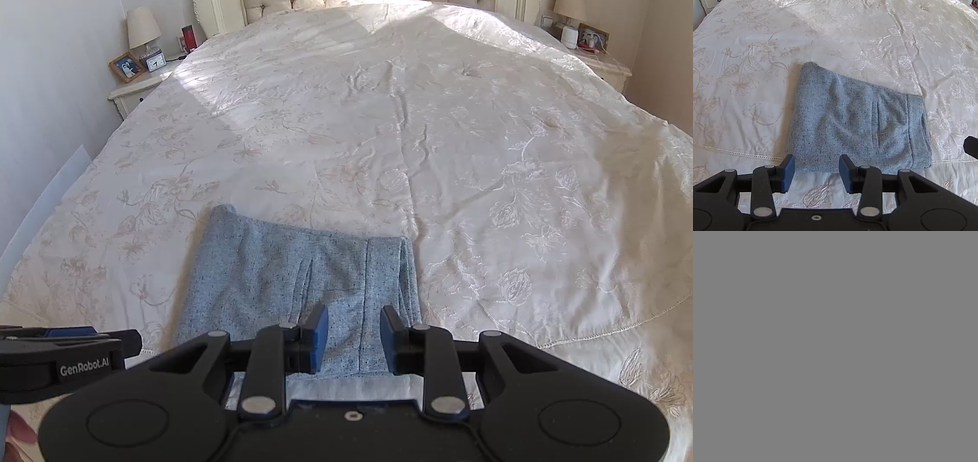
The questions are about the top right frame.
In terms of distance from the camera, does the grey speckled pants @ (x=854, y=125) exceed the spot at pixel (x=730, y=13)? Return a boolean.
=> False
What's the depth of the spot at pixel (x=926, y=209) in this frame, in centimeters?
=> 6
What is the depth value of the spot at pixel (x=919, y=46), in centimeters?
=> 55
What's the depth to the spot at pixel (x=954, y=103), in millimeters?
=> 441
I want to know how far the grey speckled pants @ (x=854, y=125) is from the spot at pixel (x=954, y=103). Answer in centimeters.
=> 32
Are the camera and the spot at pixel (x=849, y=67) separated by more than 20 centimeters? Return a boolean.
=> True
